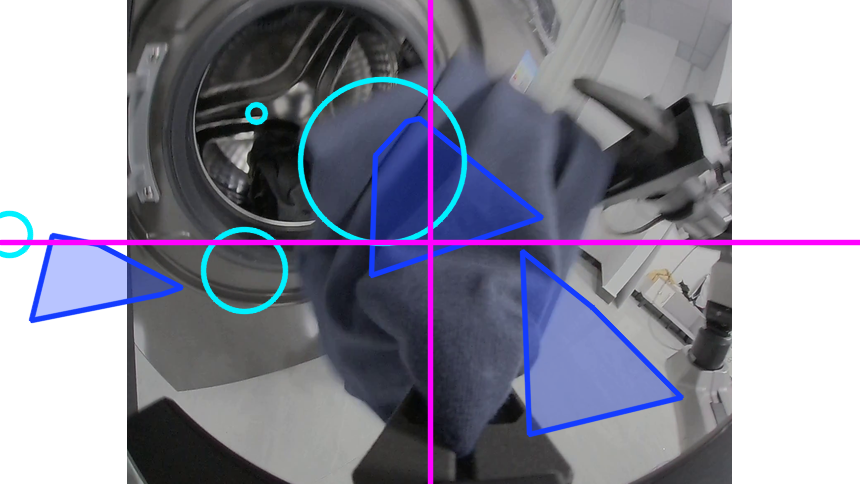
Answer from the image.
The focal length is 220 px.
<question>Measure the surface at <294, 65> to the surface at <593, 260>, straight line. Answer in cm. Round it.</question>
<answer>281</answer>
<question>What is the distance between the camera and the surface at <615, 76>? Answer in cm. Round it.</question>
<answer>132</answer>
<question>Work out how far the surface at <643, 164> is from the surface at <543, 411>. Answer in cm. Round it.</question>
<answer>73</answer>
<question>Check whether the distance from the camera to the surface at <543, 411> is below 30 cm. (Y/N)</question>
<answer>N</answer>
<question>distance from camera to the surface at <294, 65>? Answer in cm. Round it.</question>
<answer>30</answer>
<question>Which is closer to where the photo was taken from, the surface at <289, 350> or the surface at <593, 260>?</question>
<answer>surface at <289, 350></answer>
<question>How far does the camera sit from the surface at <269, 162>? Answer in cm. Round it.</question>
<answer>33</answer>
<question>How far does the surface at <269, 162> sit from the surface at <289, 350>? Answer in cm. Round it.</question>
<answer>35</answer>
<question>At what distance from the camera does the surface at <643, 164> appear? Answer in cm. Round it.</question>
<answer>10</answer>
